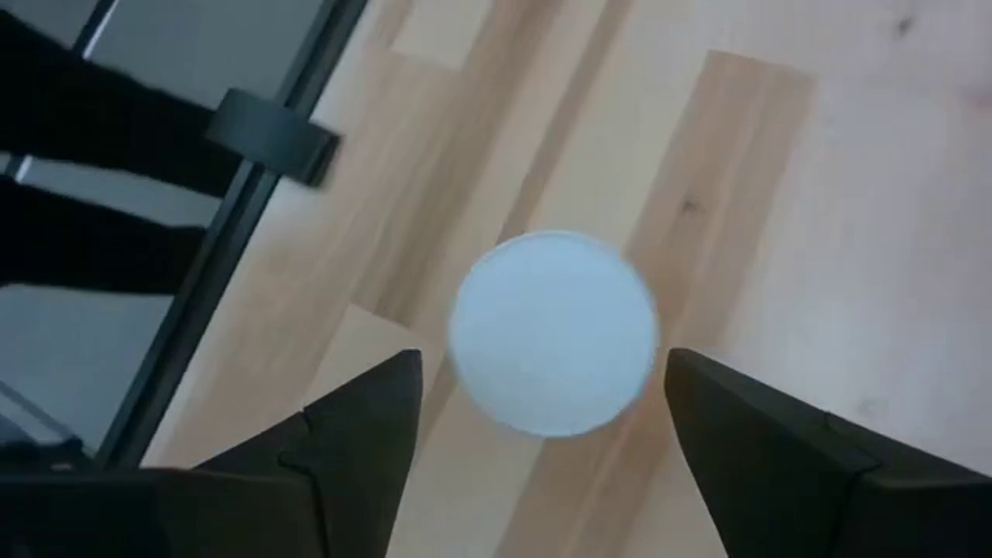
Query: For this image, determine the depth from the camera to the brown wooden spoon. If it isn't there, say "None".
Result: None
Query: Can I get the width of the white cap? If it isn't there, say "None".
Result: Looks like 47 millimeters.
